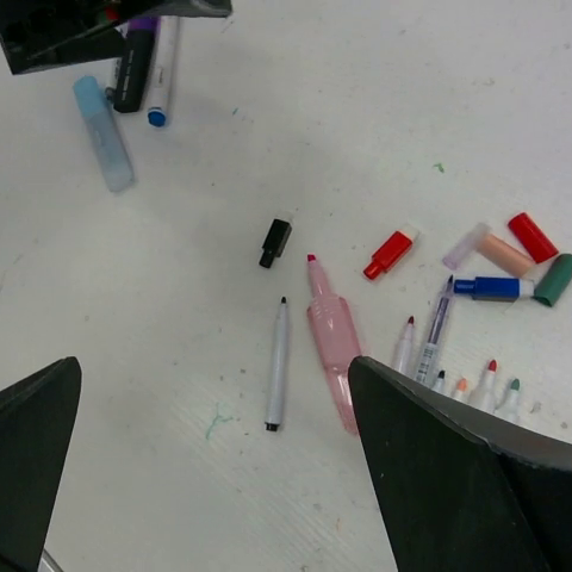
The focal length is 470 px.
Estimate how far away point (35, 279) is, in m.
0.395
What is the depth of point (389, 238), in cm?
29.6
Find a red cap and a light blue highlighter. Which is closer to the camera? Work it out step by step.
Red cap: pixel (538, 244), depth ≈ 26.9 cm
Light blue highlighter: pixel (91, 98), depth ≈ 40.2 cm
Compare the depths: 26.9 < 40.2
Answer: red cap
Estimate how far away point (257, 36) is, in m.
0.382
